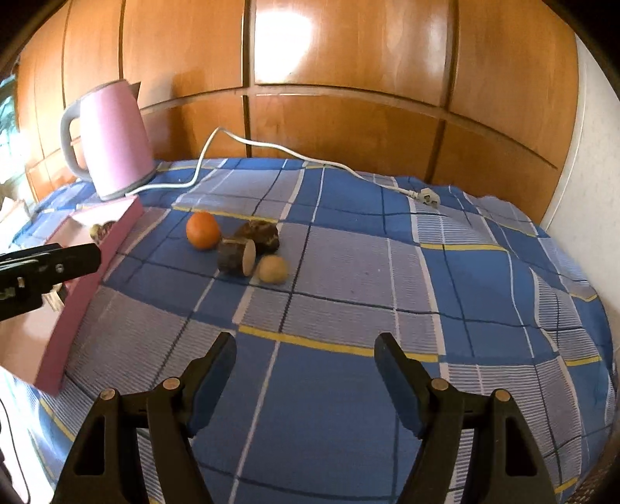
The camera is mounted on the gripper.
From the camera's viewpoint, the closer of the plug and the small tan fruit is the small tan fruit.
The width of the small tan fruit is 1.2 inches.
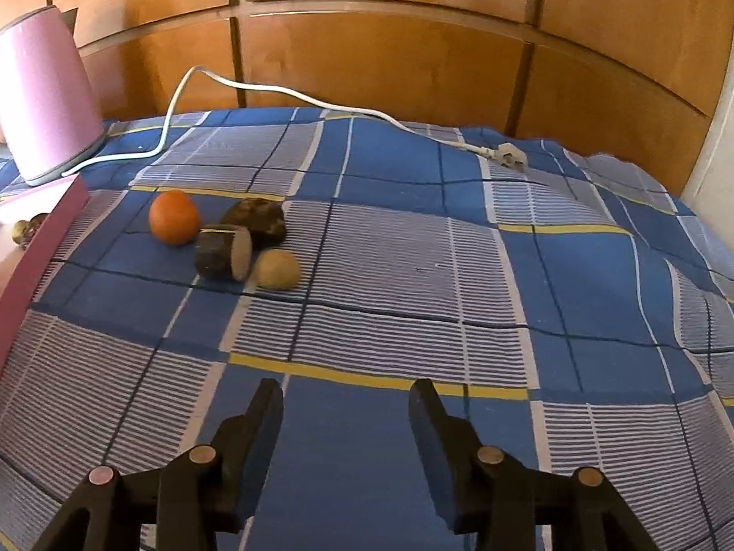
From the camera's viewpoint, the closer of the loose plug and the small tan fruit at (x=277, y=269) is the small tan fruit.
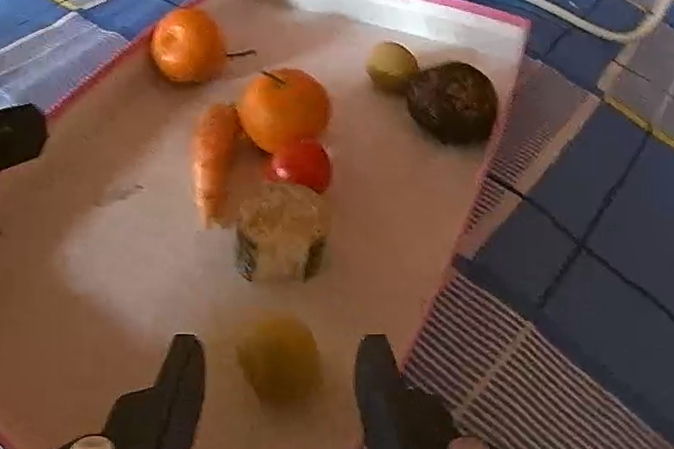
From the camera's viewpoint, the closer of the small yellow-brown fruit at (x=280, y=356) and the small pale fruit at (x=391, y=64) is the small yellow-brown fruit.
